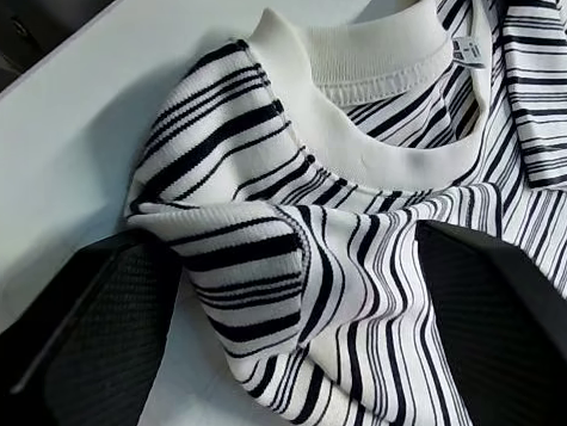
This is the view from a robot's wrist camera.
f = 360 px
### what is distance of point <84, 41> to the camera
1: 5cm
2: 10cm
2

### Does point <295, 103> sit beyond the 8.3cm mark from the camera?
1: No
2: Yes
2

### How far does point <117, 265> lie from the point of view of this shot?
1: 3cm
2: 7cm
2

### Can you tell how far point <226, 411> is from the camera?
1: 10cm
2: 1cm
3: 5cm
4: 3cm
1

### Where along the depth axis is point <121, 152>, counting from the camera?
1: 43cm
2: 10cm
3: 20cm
2

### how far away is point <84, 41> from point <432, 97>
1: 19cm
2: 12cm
2

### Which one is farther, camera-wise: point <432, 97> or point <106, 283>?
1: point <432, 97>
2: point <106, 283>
1

